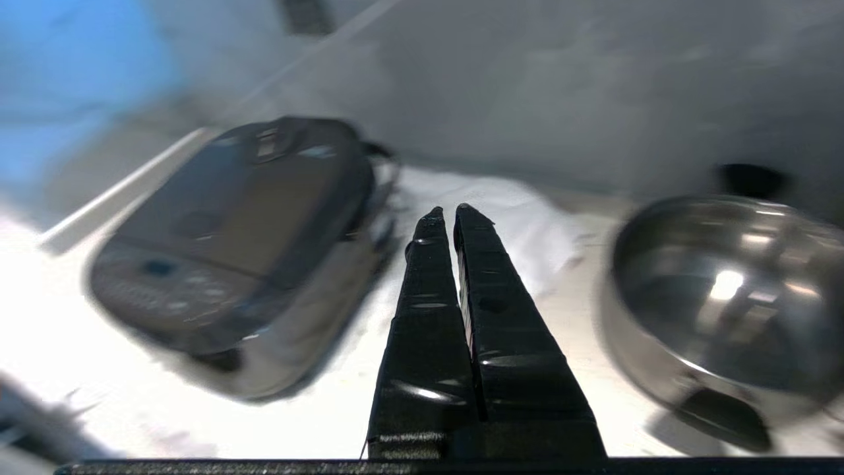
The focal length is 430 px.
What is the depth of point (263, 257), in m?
0.42
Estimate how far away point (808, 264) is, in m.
0.45
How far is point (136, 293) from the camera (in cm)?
41.1
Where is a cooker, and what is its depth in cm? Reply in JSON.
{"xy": [244, 245], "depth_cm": 43.1}
